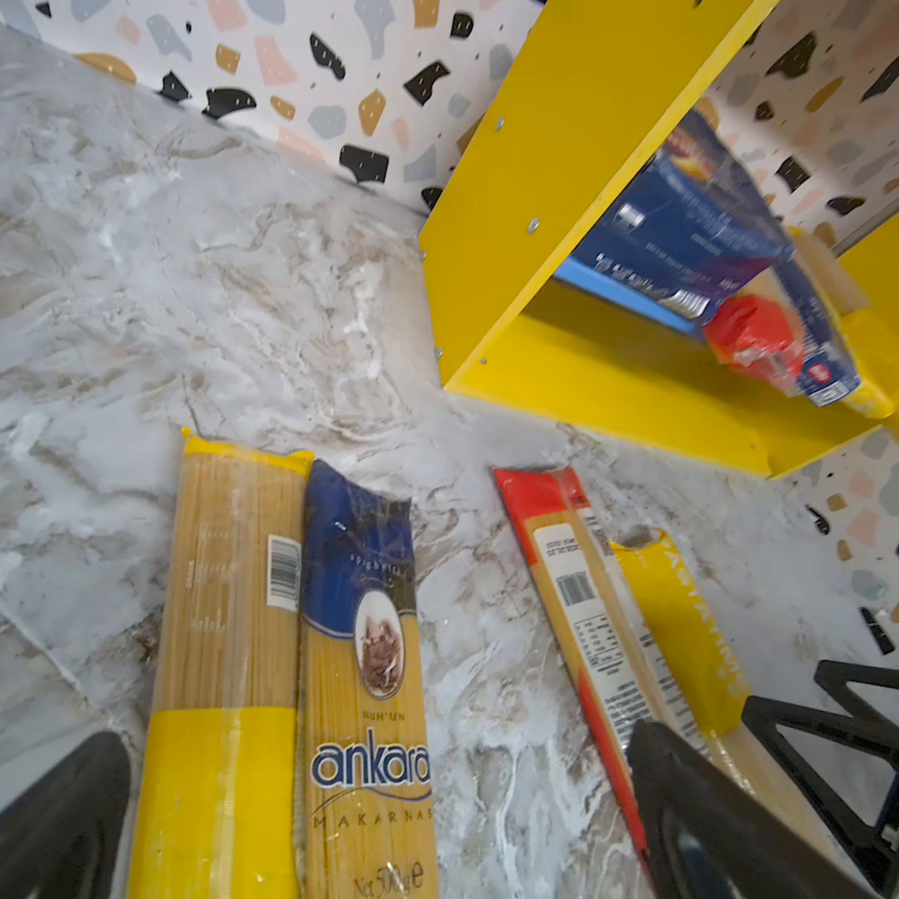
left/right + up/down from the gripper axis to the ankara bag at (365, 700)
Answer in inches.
left 0.3 in / down 5.1 in
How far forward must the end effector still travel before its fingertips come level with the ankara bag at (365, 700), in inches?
5.0 in
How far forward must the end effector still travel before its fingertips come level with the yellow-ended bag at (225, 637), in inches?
5.1 in
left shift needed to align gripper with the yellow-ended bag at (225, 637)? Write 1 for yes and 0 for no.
1
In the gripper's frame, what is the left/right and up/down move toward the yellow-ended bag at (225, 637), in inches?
left 3.0 in / down 3.7 in
